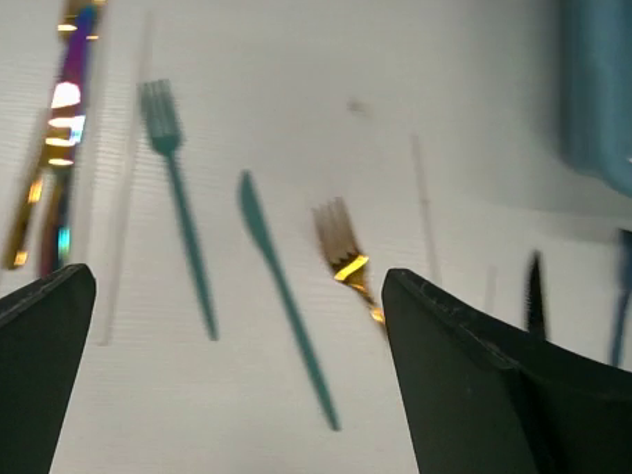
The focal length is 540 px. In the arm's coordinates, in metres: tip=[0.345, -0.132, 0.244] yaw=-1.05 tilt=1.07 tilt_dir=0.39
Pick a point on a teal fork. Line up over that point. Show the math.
Teal fork: pixel (180, 200)
Spot straight below the gripper: (172, 296)
Gap right in the picture ≈ 0.004 m
Gap up in the picture ≈ 0.065 m
Picture right, in the arm's axes = (cos(yaw), sin(yaw)) = (cos(-1.05), sin(-1.05)) = (0.498, -0.867)
Picture up, in the arm's axes = (-sin(yaw), cos(yaw)) = (0.867, 0.498)
Move = gap right * picture right + gap up * picture up = 0.004 * (0.498, -0.867) + 0.065 * (0.867, 0.498) = (0.058, 0.029) m
New position = tip + move = (0.345, -0.132) + (0.058, 0.029) = (0.403, -0.103) m
Distance to move = sqrt(0.058^2 + 0.029^2) = 0.065 m
Already lined up (within 0.02 m)? 0.065 >= 0.02, so no
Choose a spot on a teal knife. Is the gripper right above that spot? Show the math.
Teal knife: pixel (283, 290)
Spot straight below the gripper: (172, 296)
Gap right in the picture ≈ 0.076 m
Gap up in the picture ≈ 0.005 m
Picture right, in the arm's axes = (cos(yaw), sin(yaw)) = (cos(-1.05), sin(-1.05)) = (0.498, -0.867)
Picture up, in the arm's axes = (-sin(yaw), cos(yaw)) = (0.867, 0.498)
Move = gap right * picture right + gap up * picture up = 0.076 * (0.498, -0.867) + 0.005 * (0.867, 0.498) = (0.042, -0.063) m
New position = tip + move = (0.345, -0.132) + (0.042, -0.063) = (0.387, -0.195) m
Distance to move = sqrt(0.042^2 + (-0.063)^2) = 0.076 m
Lined up (within 0.02 m)? 0.076 >= 0.02, so no
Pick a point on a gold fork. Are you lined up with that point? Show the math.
Gold fork: pixel (344, 251)
Spot straight below the gripper: (172, 296)
Gap right in the picture ≈ 0.119 m
Gap up in the picture ≈ 0.033 m
Picture right, in the arm's axes = (cos(yaw), sin(yaw)) = (cos(-1.05), sin(-1.05)) = (0.498, -0.867)
Picture up, in the arm's axes = (-sin(yaw), cos(yaw)) = (0.867, 0.498)
Move = gap right * picture right + gap up * picture up = 0.119 * (0.498, -0.867) + 0.033 * (0.867, 0.498) = (0.088, -0.087) m
New position = tip + move = (0.345, -0.132) + (0.088, -0.087) = (0.433, -0.219) m
Distance to move = sqrt(0.088^2 + (-0.087)^2) = 0.124 m
Lined up (within 0.02 m)? 0.124 >= 0.02, so no
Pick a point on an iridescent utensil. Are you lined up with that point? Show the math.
Iridescent utensil: pixel (67, 110)
Spot straight below the gripper: (172, 296)
Gap right in the picture ≈ -0.074 m
Gap up in the picture ≈ 0.122 m
Picture right, in the arm's axes = (cos(yaw), sin(yaw)) = (cos(-1.05), sin(-1.05)) = (0.498, -0.867)
Picture up, in the arm's axes = (-sin(yaw), cos(yaw)) = (0.867, 0.498)
Move = gap right * picture right + gap up * picture up = -0.074 * (0.498, -0.867) + 0.122 * (0.867, 0.498) = (0.069, 0.125) m
New position = tip + move = (0.345, -0.132) + (0.069, 0.125) = (0.414, -0.007) m
Distance to move = sqrt(0.069^2 + 0.125^2) = 0.143 m
Lined up (within 0.02 m)? 0.143 >= 0.02, so no
